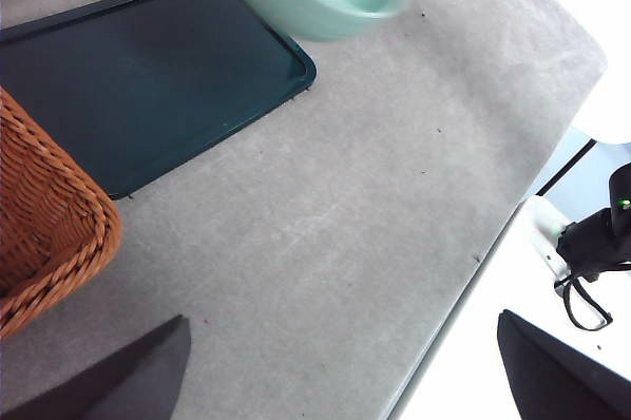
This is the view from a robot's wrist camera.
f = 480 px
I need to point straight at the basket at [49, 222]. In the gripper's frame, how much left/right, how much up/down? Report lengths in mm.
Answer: Left by 189 mm / down by 43 mm.
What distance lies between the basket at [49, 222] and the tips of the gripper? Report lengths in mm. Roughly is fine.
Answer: 263 mm.
